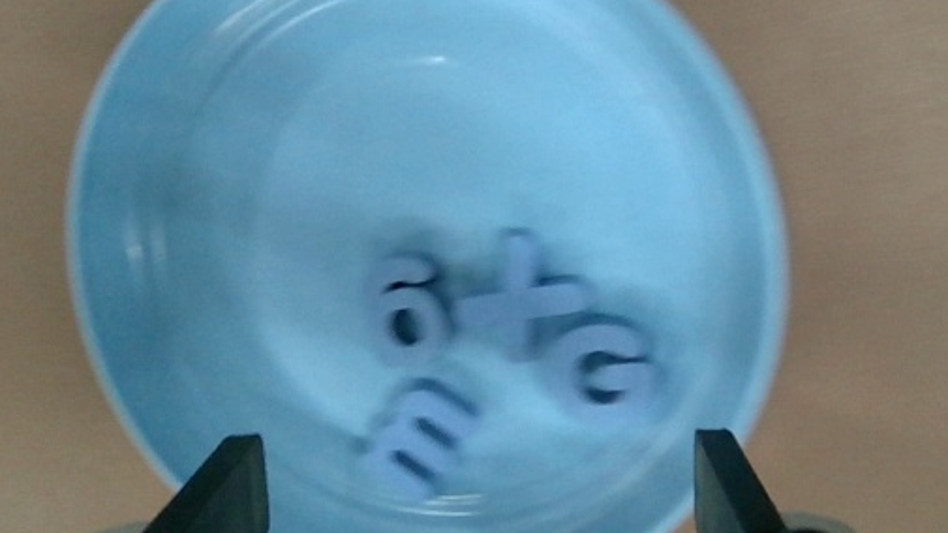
What's the forward offset of the blue plate at pixel (301, 156) from the fingertips along the tool axis (centimeters)? No need to be exact. Leave out the unit.
7
The blue plate at pixel (301, 156) sits on which side of the fingers, left or right?
left
